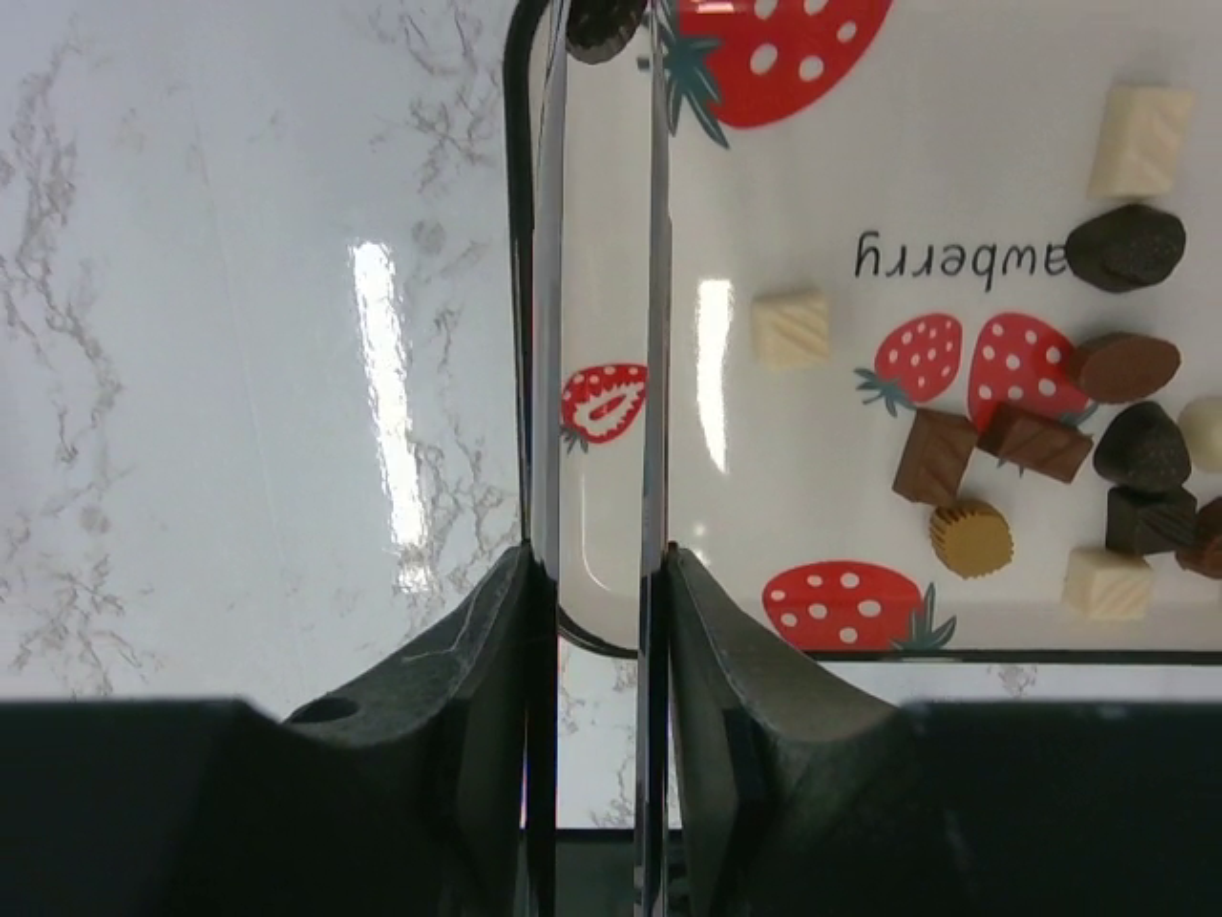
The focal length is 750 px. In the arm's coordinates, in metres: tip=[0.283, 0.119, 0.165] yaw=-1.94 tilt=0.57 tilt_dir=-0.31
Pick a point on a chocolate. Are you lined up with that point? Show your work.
Chocolate: at (1131, 247)
Going straight down, the gripper lands at: (615, 402)
Offset right in the picture ≈ 0.179 m
Offset up in the picture ≈ 0.059 m
Picture right, in the arm's axes = (cos(yaw), sin(yaw)) = (cos(-1.94), sin(-1.94)) = (-0.361, -0.933)
Picture up, in the arm's axes = (-sin(yaw), cos(yaw)) = (0.933, -0.361)
Move = offset right × picture right + offset up × picture up = 0.179 × (-0.361, -0.933) + 0.059 × (0.933, -0.361) = (-0.010, -0.188) m
New position = tip + move = (0.283, 0.119) + (-0.010, -0.188) = (0.273, -0.069) m
Length of the move = √((-0.010)² + (-0.188)²) = 0.188 m
Lined up (within 0.02 m)? 0.188 ≥ 0.02, so no
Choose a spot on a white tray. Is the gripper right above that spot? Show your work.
White tray: at (957, 134)
Going straight down, the gripper lands at: (615, 402)
Offset right in the picture ≈ 0.120 m
Offset up in the picture ≈ 0.097 m
Picture right, in the arm's axes = (cos(yaw), sin(yaw)) = (cos(-1.94), sin(-1.94)) = (-0.361, -0.933)
Picture up, in the arm's axes = (-sin(yaw), cos(yaw)) = (0.933, -0.361)
Move = offset right × picture right + offset up × picture up = 0.120 × (-0.361, -0.933) + 0.097 × (0.933, -0.361) = (0.047, -0.147) m
New position = tip + move = (0.283, 0.119) + (0.047, -0.147) = (0.330, -0.028) m
Length of the move = √(0.047² + (-0.147)²) = 0.154 m
Lined up (within 0.02 m)? 0.154 ≥ 0.02, so no
